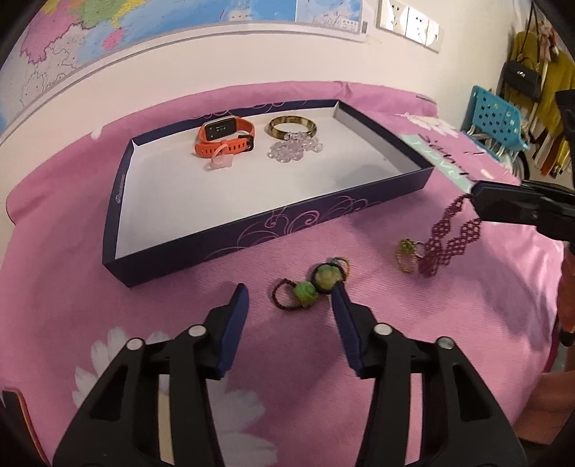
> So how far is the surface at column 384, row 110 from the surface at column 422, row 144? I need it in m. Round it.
roughly 0.18 m
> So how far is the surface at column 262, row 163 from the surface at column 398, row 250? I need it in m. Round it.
roughly 0.15 m
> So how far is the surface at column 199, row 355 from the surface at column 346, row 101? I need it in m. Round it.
roughly 0.44 m
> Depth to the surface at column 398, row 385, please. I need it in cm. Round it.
5 cm, roughly.
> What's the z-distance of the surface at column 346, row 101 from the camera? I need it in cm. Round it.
36 cm, roughly.
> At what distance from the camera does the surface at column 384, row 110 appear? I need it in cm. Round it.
That's 41 cm.
